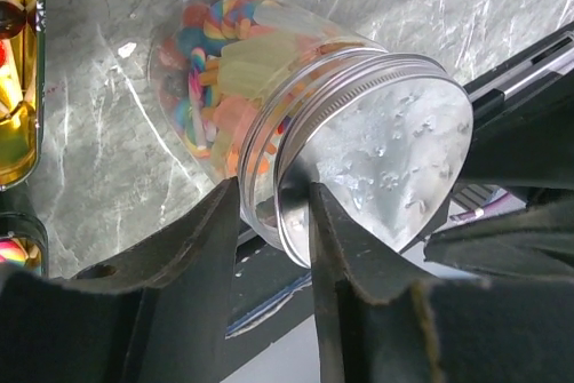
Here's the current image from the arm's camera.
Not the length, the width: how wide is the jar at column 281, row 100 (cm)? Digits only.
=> 8.2
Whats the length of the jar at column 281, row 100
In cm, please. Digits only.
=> 14.3
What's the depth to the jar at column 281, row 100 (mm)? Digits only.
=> 143
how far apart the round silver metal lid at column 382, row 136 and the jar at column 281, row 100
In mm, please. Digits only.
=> 37
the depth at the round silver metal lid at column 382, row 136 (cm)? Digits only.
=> 15.1
